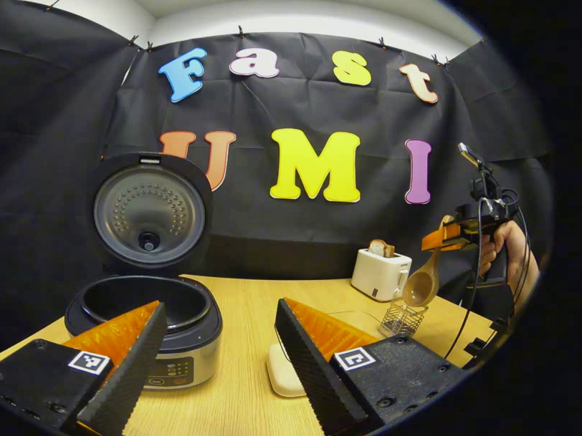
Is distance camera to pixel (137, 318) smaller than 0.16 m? yes
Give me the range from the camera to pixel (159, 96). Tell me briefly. Around 0.732 m.
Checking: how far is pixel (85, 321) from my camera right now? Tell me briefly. I'd say 0.159 m.
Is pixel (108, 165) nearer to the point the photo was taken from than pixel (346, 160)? yes
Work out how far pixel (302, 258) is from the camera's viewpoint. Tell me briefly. It's about 0.806 m away.
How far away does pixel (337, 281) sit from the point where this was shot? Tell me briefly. I'd estimate 0.823 m.
